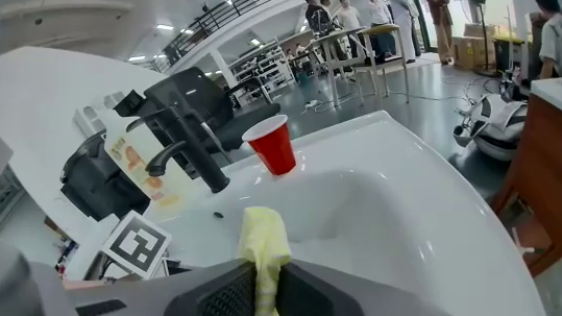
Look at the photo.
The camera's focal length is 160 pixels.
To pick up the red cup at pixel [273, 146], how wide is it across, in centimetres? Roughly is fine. 6 centimetres
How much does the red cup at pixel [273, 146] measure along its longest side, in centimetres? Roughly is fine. 9 centimetres
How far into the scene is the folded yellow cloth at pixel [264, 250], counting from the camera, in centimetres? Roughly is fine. 9 centimetres
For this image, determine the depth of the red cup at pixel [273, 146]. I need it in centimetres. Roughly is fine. 22 centimetres
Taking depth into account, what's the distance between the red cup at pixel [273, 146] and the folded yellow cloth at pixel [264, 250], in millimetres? 153 millimetres
